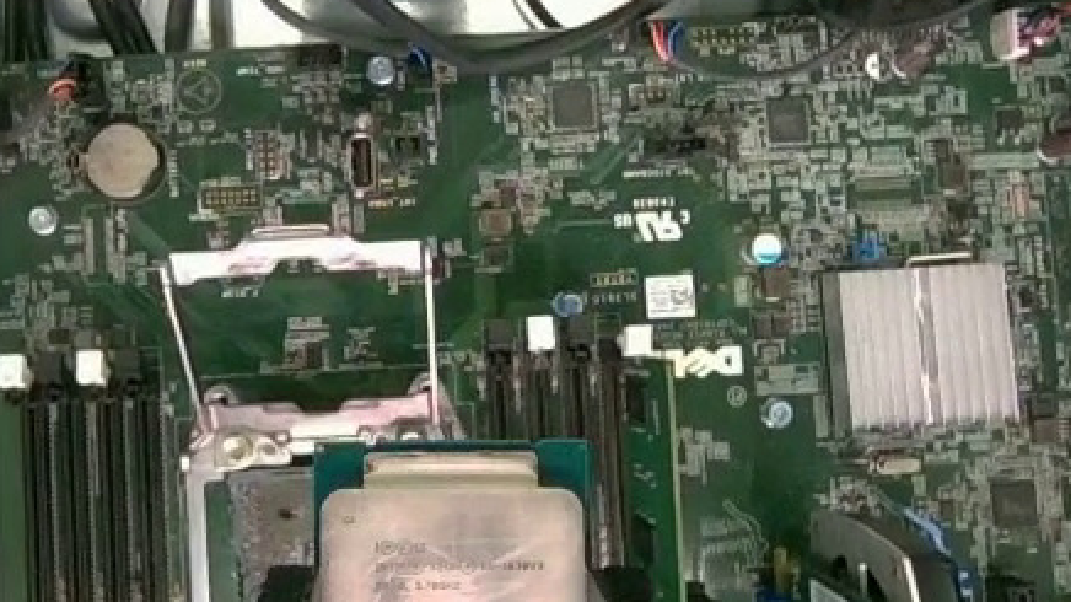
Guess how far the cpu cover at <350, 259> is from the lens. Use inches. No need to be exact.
The depth is 10 in.
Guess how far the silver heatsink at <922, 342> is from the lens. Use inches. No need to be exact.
The depth is 10 in.
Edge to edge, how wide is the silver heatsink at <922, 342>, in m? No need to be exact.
I'd estimate 0.05 m.
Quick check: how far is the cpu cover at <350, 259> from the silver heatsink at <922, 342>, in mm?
Approximately 149 mm.
